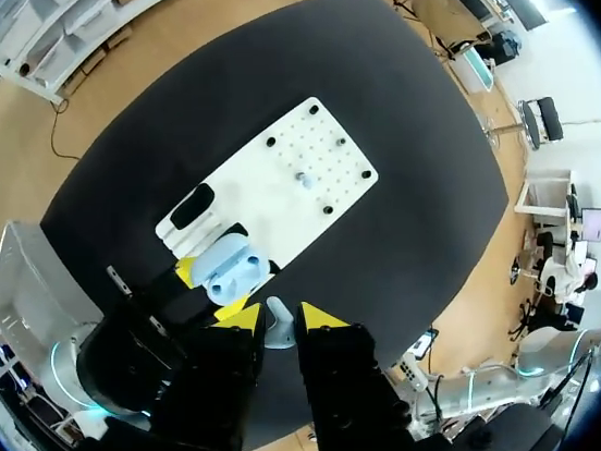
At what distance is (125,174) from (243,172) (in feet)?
0.585

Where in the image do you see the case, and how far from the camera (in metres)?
[225,269], 0.148 metres

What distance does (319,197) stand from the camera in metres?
0.314

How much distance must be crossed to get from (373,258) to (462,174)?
10.86 inches

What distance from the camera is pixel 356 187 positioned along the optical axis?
32.7cm

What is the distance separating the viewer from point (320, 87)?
30.8 centimetres

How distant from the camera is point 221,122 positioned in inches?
11.10

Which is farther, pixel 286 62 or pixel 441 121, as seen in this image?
pixel 441 121

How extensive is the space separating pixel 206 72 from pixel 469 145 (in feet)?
1.766

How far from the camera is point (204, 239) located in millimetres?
283

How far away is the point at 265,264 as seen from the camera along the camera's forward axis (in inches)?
6.08

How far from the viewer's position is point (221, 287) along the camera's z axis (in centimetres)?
14.9

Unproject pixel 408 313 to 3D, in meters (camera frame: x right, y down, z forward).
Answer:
(0.208, 0.167, 0.384)

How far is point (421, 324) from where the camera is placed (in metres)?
0.397

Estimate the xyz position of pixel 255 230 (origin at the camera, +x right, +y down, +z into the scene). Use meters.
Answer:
(-0.059, 0.006, 0.298)

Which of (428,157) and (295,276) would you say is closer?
(295,276)

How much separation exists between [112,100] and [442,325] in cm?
243.6

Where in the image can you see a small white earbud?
(278,326)

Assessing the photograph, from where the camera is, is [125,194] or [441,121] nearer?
[125,194]
